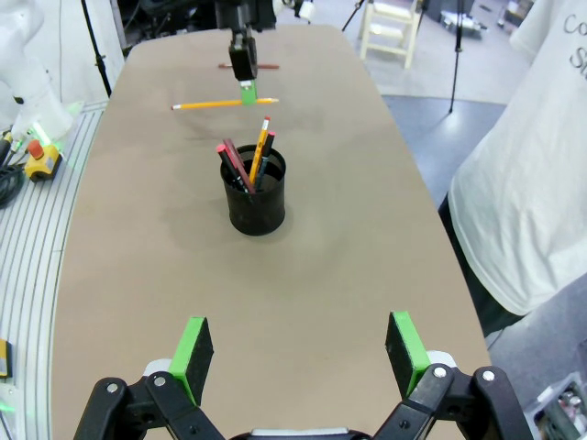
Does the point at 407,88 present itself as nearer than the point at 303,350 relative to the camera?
No

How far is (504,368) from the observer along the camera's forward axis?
124.2 centimetres

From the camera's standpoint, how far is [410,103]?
2.192 meters

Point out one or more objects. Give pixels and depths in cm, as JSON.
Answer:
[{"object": "holder", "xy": [258, 195], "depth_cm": 40.0}, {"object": "box", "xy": [36, 154], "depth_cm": 63.0}]

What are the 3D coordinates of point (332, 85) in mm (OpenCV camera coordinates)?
(86, -318, 674)

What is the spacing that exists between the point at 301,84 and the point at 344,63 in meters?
0.151

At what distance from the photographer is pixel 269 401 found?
354 mm

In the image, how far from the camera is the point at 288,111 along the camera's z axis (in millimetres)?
619

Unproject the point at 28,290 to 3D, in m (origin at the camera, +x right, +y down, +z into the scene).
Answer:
(-0.549, 0.121, 0.531)

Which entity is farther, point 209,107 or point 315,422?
point 209,107

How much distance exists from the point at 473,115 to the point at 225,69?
221.7 centimetres

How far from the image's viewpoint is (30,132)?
0.666m

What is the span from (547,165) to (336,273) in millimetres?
361

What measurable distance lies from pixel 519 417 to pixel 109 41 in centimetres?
224.9

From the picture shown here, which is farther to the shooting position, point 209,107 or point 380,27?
point 380,27

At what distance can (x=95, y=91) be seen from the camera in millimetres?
1640

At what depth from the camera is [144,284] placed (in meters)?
0.423

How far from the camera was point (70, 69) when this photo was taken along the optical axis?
1.347 meters
